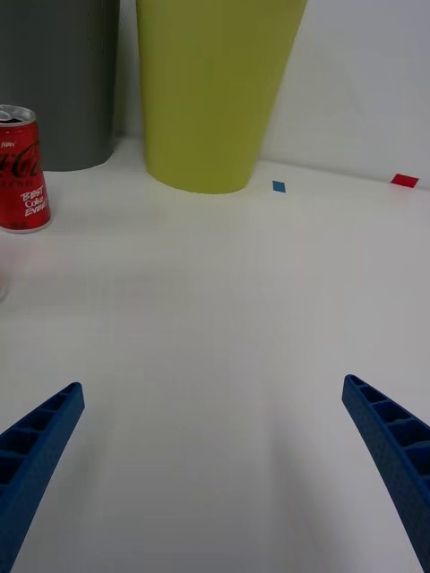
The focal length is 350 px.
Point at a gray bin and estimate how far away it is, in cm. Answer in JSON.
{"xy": [66, 64], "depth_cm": 38.7}
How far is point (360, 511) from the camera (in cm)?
19.7
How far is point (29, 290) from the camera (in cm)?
28.8
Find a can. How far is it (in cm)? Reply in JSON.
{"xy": [22, 188], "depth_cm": 31.7}
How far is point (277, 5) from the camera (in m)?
0.345
